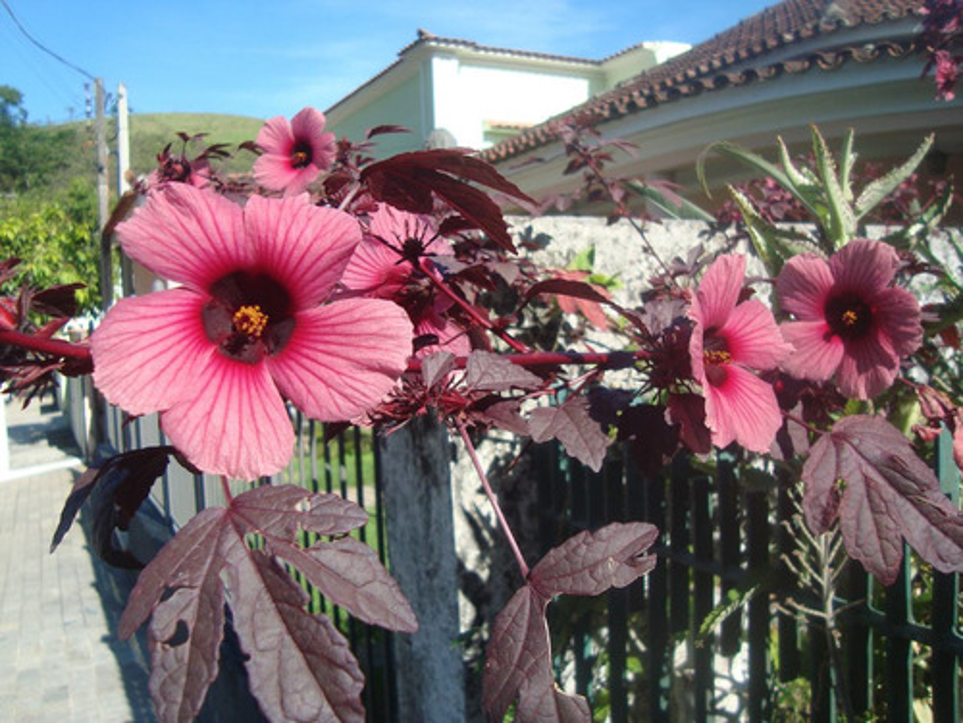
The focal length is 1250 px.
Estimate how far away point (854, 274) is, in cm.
50.2
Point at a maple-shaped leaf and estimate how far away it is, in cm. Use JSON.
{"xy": [443, 184], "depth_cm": 44.7}
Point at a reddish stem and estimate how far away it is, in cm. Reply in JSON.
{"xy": [547, 359], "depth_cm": 47.0}
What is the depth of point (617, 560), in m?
0.463
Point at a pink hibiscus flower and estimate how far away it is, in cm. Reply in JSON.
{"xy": [245, 326], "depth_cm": 43.6}
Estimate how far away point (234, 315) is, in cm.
43.7
